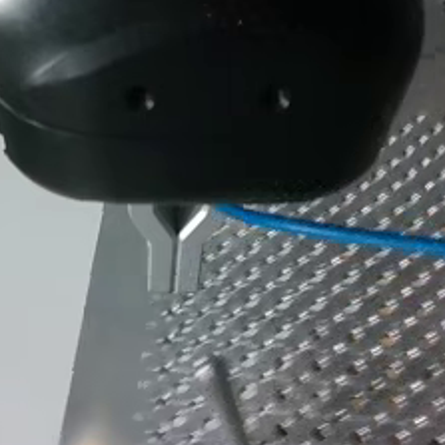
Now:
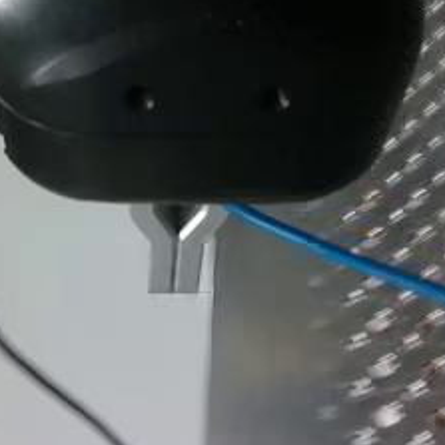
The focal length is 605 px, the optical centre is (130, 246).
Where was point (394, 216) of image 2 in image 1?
[190, 437]
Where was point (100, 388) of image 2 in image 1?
out of view
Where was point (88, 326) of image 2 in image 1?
out of view
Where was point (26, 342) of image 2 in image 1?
out of view
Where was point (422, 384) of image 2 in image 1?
out of view
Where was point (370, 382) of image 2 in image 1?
out of view
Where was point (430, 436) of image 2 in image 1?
out of view
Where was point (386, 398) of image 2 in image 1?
out of view
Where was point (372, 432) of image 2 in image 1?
out of view
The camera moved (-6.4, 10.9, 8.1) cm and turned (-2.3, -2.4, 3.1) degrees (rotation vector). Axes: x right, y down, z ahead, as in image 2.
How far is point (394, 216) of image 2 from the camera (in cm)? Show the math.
In image 1: (190, 437)
Lens distortion: small
Corrected for the turn = (190, 437) rotated by (2.3, 2.4, -3.1) degrees = (224, 407)
Shift in y = 407 − 216 = 191 px
Pixels from centre = 407 − 246 = 161 px
Depth = (focal length × move down − pixels from centre × move ahead) ÷ shift = (605 × 10.9 − 161 × 8.1) ÷ 191 = (6594.5 − 1304.1) ÷ 191 = 5290.4 ÷ 191 = 27.7 cm
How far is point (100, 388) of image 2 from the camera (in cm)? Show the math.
In image 1: out of view, so can't triangulate
Estimated depth ≈ 28.0 cm
